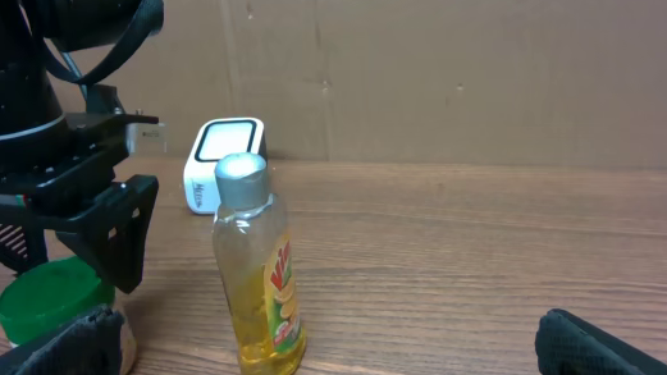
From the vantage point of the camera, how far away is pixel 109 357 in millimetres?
92

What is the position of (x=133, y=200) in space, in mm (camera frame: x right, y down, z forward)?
(-124, 8, 259)

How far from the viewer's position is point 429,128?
1.967ft

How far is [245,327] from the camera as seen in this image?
280 mm

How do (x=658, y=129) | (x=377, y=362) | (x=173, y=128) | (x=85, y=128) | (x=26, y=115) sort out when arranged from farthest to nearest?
(x=173, y=128), (x=658, y=129), (x=377, y=362), (x=85, y=128), (x=26, y=115)

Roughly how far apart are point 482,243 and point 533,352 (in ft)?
0.461

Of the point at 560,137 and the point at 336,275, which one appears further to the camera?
the point at 560,137

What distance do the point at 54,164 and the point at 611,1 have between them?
1.925 ft

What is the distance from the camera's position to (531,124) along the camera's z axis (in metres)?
0.565

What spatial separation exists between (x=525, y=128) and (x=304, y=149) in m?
0.327

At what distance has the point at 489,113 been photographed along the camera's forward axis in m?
0.571

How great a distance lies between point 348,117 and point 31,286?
0.444m

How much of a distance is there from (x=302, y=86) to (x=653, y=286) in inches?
18.83

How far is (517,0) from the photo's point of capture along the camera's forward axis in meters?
0.502

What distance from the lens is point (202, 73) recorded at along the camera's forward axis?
2.112 ft

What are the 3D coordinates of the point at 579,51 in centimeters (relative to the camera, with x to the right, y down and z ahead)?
(31.1, -17.2, 51.1)

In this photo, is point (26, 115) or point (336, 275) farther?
point (336, 275)

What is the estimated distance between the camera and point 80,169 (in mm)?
238

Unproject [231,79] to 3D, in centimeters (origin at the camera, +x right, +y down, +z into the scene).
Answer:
(-15.8, -16.6, 63.8)

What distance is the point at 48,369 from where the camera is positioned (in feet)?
0.238

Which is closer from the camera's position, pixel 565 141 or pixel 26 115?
pixel 26 115

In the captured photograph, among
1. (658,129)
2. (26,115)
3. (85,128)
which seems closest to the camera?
(26,115)

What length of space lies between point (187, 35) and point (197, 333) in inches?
18.04
